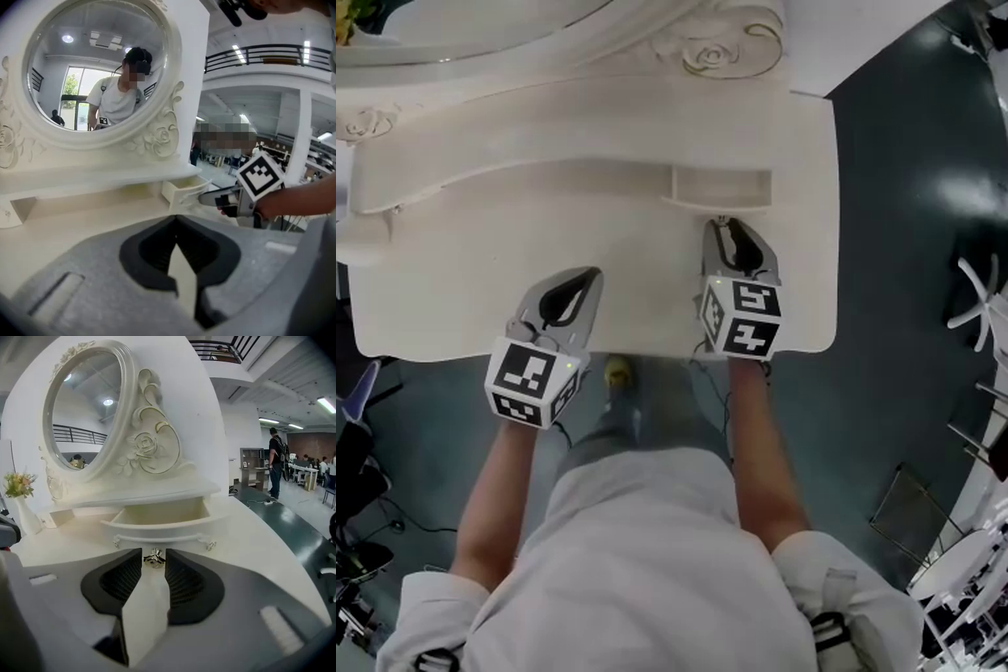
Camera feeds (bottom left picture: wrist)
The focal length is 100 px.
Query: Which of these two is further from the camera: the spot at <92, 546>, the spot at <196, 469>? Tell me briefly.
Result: The spot at <196, 469>, it's more distant.
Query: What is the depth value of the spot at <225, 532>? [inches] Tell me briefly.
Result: Somewhere near 7 in.
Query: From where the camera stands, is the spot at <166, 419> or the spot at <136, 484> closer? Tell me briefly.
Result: The spot at <166, 419> is closer.
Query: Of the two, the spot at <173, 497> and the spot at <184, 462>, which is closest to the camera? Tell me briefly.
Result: The spot at <173, 497> is nearer the lens.
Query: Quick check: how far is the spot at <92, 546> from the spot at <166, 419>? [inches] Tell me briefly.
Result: ~14 in
